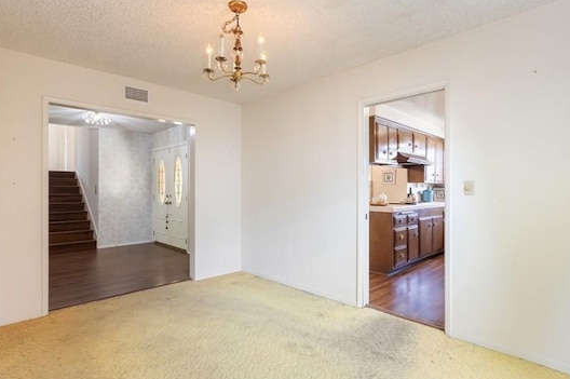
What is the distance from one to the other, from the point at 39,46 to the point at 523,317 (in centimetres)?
465

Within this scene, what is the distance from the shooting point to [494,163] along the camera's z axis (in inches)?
97.9

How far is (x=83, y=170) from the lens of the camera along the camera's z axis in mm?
7994

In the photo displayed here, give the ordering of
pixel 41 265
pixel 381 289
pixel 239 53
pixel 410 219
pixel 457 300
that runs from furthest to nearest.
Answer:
pixel 410 219, pixel 381 289, pixel 41 265, pixel 457 300, pixel 239 53

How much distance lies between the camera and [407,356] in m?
2.41

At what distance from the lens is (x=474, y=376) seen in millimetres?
2158

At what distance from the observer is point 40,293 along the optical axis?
3.18 metres

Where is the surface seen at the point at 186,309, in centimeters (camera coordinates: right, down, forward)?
(-103, 125, 335)

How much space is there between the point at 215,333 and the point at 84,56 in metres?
2.92

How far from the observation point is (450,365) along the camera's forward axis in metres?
2.29

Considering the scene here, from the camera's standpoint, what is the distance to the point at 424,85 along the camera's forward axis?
2880 millimetres

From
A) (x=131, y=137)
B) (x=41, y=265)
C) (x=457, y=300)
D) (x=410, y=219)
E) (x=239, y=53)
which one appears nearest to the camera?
(x=239, y=53)

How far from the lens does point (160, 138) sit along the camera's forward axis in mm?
7308

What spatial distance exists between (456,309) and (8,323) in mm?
4050

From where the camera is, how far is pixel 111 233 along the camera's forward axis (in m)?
6.95

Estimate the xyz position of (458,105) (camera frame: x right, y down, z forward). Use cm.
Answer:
(147, -71, 268)

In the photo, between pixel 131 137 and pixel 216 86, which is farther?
pixel 131 137

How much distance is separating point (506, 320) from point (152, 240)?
703 cm

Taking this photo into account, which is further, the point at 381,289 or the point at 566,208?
the point at 381,289

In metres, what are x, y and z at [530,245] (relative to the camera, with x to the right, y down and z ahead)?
(1.80, 0.41, 2.33)

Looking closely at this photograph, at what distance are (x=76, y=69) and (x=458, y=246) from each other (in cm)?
414

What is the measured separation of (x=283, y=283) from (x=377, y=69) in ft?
9.28

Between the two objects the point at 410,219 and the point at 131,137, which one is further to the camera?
the point at 131,137
